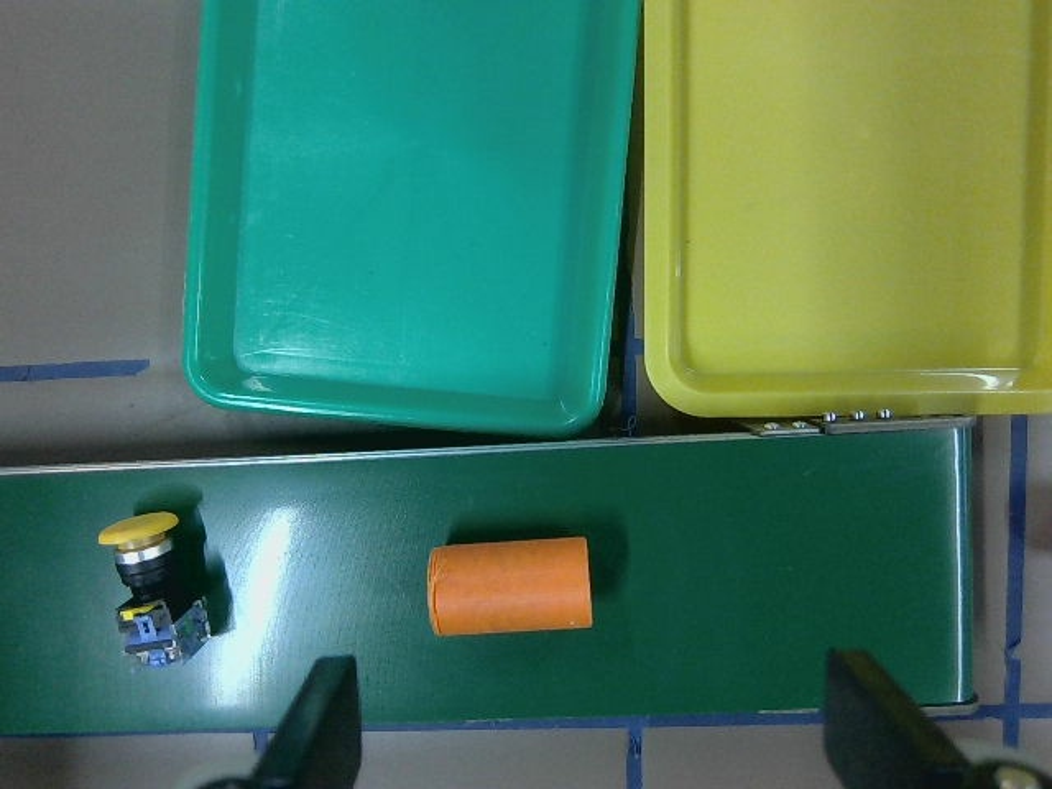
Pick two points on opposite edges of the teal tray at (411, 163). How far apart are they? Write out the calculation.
Actual span: about 25.0 cm
Opposite edges: (193, 192), (619, 219)
Span in pixels = sqrt((619 - 193)^2 + (219 - 192)^2) = 427 px
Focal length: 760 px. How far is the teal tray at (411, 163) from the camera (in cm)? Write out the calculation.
Distance from the camera = focal length * actual span / span in pixels = 760 * 25.0 / 427 = 44.5 cm
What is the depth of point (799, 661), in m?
0.41
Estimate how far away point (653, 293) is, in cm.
43.8
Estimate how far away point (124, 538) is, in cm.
39.5
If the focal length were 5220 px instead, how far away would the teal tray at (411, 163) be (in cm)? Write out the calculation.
Distance from the camera = focal length * actual span / span in pixels = 5220 * 25.0 / 427 = 305.6 cm
